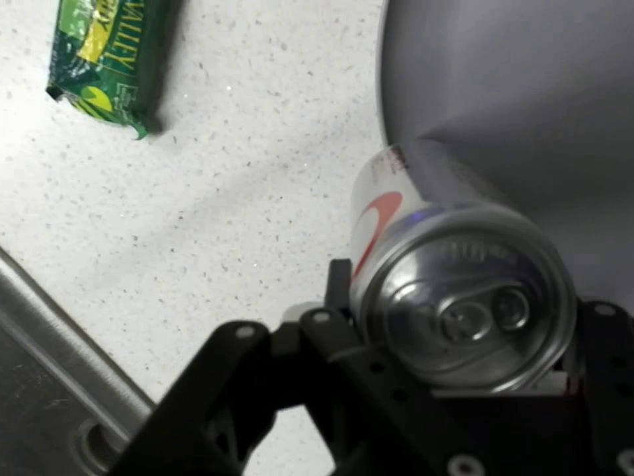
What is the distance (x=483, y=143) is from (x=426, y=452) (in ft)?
0.61

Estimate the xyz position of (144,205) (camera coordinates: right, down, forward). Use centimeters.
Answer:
(-9.4, -1.8, 27.0)

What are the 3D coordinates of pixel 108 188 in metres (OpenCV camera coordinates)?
(-0.112, -0.027, 0.268)

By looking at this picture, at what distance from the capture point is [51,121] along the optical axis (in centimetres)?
25.6

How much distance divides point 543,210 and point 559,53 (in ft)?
0.24

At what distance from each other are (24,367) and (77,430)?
0.306 feet

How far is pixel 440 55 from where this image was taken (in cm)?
21.2

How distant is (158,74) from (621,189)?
9.12 inches

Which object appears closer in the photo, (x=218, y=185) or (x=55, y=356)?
(x=218, y=185)

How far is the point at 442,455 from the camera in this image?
0.07 metres

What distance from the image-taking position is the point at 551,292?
0.12 m

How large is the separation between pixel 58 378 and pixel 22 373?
22.4cm

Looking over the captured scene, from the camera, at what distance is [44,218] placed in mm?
281

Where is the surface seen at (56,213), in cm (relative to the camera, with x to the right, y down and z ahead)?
(-14.5, -1.4, 27.9)

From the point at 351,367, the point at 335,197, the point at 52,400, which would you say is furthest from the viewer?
the point at 52,400

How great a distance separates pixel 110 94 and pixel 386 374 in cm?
19.0

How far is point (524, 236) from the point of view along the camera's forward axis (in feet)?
0.40

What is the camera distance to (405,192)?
15.0 cm

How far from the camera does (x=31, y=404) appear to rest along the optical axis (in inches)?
20.96

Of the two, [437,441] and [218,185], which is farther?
[218,185]

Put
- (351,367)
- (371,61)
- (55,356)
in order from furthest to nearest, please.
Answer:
(55,356) → (371,61) → (351,367)

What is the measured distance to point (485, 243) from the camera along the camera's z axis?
12.2 centimetres

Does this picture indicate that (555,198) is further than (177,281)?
No
